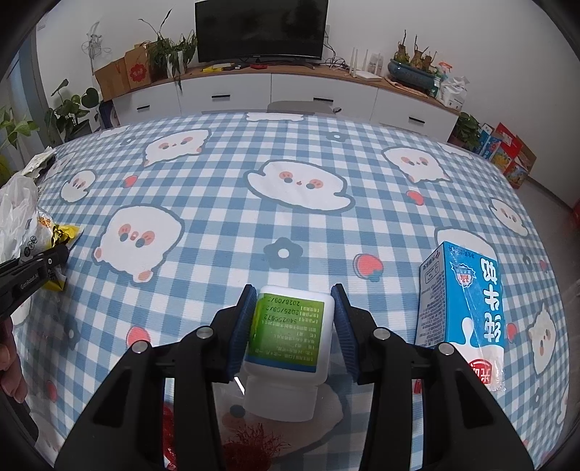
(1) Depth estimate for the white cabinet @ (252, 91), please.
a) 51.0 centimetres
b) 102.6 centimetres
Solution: b
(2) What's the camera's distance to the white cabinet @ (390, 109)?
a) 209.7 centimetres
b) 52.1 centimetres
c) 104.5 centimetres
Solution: c
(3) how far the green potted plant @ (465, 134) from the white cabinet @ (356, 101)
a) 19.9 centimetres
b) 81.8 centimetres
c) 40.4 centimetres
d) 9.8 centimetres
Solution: b
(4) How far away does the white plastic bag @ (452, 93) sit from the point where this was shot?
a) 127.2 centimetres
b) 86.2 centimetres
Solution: b
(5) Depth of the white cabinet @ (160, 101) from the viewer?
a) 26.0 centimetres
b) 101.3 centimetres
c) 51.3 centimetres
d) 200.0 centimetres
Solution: b
